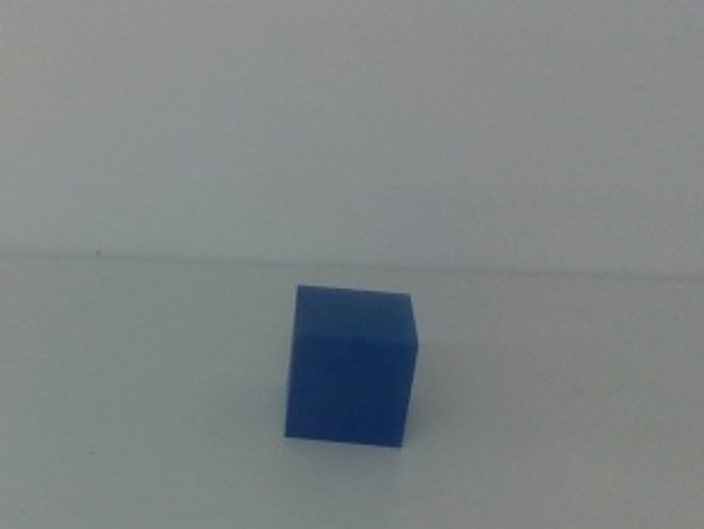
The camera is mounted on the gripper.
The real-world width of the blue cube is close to forty-nine millimetres.
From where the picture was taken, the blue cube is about four hundred forty-nine millimetres away.
